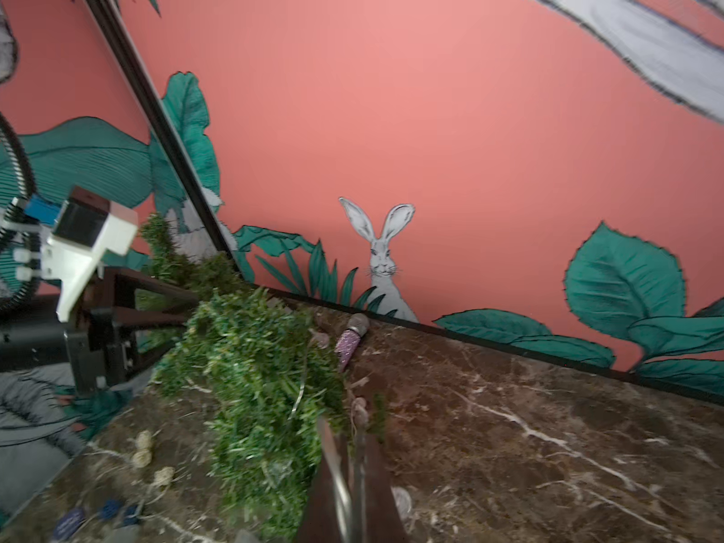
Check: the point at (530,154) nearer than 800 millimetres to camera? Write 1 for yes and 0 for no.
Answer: 1
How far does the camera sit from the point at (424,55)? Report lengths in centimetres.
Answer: 46.0 centimetres
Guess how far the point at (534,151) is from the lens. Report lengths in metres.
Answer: 0.468 metres
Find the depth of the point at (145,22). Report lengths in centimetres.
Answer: 61.6 centimetres
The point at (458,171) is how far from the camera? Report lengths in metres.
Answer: 0.530 metres
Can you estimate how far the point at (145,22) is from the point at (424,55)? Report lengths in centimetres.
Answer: 59.2 centimetres
